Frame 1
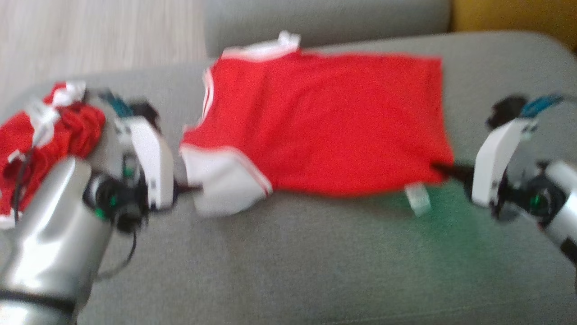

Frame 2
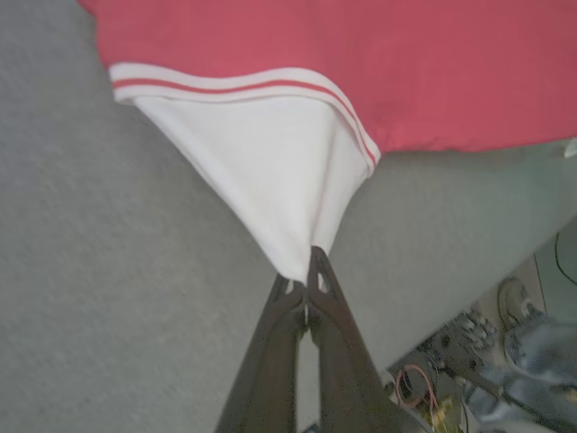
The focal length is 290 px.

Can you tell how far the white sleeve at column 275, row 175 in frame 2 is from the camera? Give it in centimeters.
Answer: 14.3 cm.
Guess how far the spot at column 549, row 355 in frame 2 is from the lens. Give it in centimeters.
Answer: 67.4 cm.
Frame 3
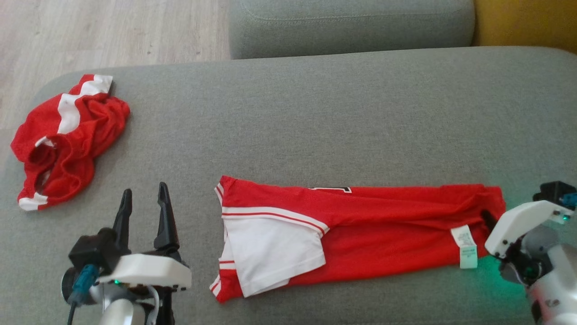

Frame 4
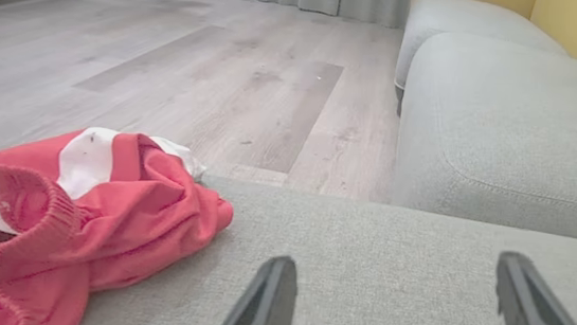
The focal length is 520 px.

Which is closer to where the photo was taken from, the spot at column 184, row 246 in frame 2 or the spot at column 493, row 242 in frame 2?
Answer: The spot at column 184, row 246 in frame 2.
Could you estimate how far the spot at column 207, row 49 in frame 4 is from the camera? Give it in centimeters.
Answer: 236.4 cm.
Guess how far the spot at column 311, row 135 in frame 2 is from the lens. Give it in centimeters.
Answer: 15.7 cm.
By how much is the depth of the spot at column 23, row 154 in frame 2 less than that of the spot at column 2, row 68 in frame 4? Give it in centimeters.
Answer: 166.5 cm.
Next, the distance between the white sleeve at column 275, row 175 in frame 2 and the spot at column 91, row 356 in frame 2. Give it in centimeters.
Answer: 14.4 cm.
